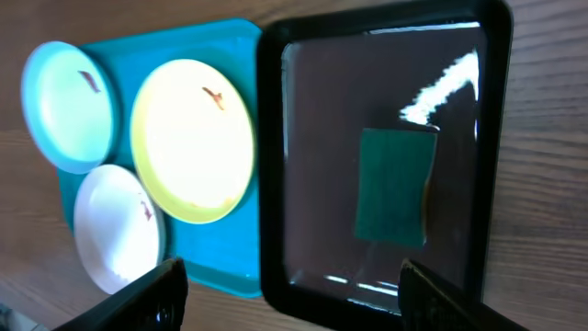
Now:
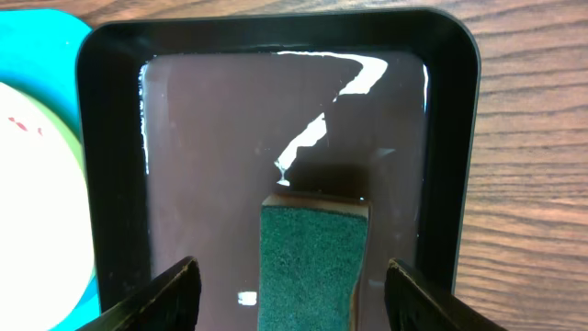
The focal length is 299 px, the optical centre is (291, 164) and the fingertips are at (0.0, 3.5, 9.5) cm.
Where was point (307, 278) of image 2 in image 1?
[391, 178]
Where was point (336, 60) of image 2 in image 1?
[418, 32]
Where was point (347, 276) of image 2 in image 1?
[420, 176]
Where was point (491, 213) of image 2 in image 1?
[541, 139]
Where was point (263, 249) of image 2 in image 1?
[362, 159]
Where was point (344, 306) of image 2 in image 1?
[417, 197]
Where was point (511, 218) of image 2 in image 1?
[558, 142]
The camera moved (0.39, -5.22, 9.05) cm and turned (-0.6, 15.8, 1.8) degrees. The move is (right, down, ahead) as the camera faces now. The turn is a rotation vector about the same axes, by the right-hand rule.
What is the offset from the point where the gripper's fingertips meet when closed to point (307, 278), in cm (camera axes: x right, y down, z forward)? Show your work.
Match in image 1: (391, 178)
Lens distortion: small
With the camera's turn undone = (391, 178) rotated by (0.6, -15.8, -1.8) degrees = (305, 172)
Disparity in y = 172 - 278 = -106 px
Pixels from centre = 172 - 164 = 8 px
Depth = (focal length * move down - pixels from centre * move ahead) / disparity = (299 * (-5.22) - 8 * 9.05) / (-106) = (-1560.78 - 72.4) / (-106) = -1633.18 / (-106) = 15.4 cm
Right of the camera = (x - centre x) * depth / focal length = (307 - 291) * 15.4 / 299 = 0.8 cm
Down from the camera = (y - centre y) * depth / focal length = (278 - 164) * 15.4 / 299 = 5.9 cm
Offset = (right, down, depth) - fingertips = (0.8, 5.9, 15.4) - (0.0, 3.5, 9.5) = (0.8, 2.4, 5.9) cm
Between the fingers? no
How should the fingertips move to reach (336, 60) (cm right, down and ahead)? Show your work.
Match in image 1: (418, 32)
Lens distortion: small
With the camera's turn undone = (418, 32) rotated by (0.6, -15.8, -1.8) degrees = (325, 35)
Disparity in y = 35 - 60 = -25 px
Pixels from centre = 35 - 164 = -129 px
Depth = (focal length * move down - pixels from centre * move ahead) / disparity = (299 * (-5.22) - (-129) * 9.05) / (-25) = (-1560.78 - (-1167.45)) / (-25) = -393.33 / (-25) = 15.7 cm
Right of the camera = (x - centre x) * depth / focal length = (336 - 291) * 15.7 / 299 = 2.4 cm
Down from the camera = (y - centre y) * depth / focal length = (60 - 164) * 15.7 / 299 = -5.5 cm
Offset = (right, down, depth) - fingertips = (2.4, -5.5, 15.7) - (0.0, 3.5, 9.5) = (2.4, -9.0, 6.2) cm
Between the fingers? no
